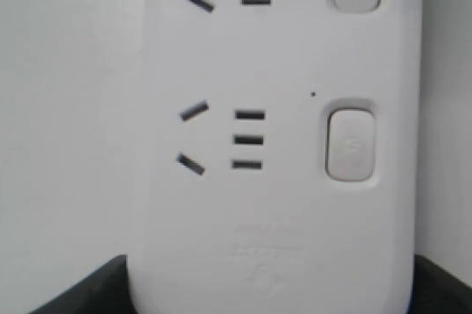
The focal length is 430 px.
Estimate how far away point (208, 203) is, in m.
0.10
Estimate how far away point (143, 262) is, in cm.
10.5
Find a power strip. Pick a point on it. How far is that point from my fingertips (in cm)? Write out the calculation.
Where the fingertips would meet: at (272, 304), depth ≈ 12.0 cm
Power strip: at (273, 242), depth ≈ 10.2 cm
Ahead = object depth - fingertip depth = 10.2 - 12.0 = -1.8 cm
Right of the fingertips ≈ 0.0 cm
Down from the fingertips ≈ -1.9 cm
Distance = √(ahead² + right² + down²) = √((-1.8)² + 0.0² + (-1.9)²) = 2.6 cm
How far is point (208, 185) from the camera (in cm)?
10.5
